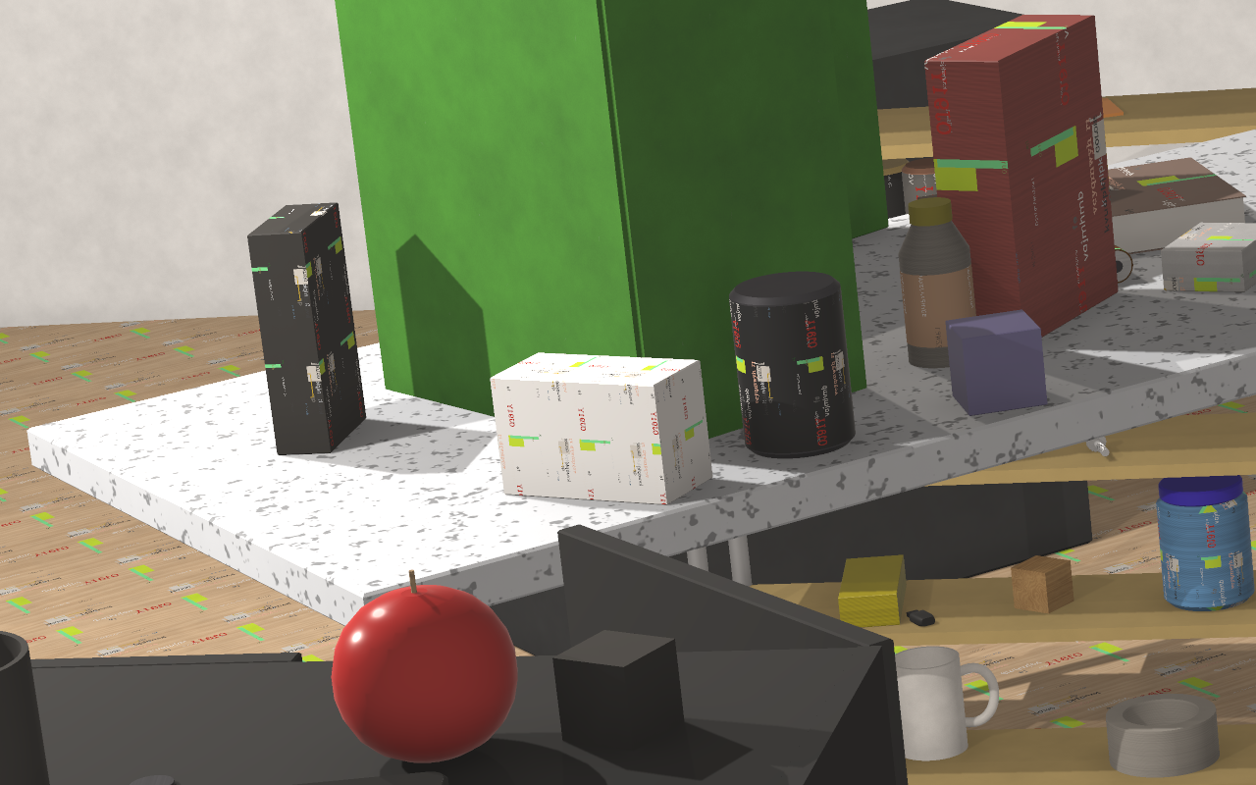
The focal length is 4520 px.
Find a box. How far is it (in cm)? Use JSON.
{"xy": [1212, 258], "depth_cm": 325.8}
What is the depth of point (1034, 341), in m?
3.017
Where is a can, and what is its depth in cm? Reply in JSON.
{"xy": [792, 364], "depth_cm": 295.2}
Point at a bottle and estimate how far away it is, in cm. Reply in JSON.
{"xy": [933, 281], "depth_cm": 313.2}
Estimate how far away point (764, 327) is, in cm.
294.9
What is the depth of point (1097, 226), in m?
3.260
